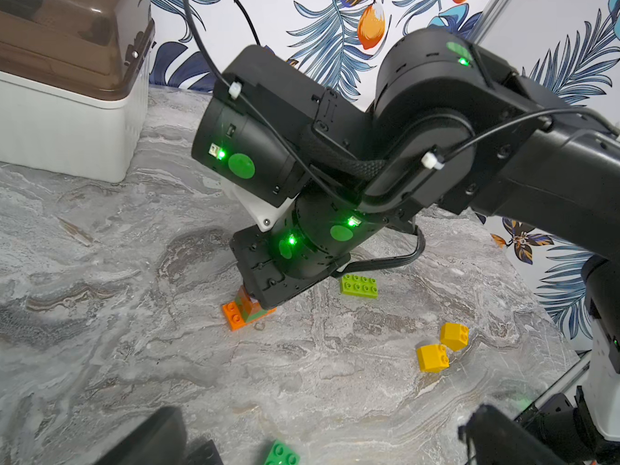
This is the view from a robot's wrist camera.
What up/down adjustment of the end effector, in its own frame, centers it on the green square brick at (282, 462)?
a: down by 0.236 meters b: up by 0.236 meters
a
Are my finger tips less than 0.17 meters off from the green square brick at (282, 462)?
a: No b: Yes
a
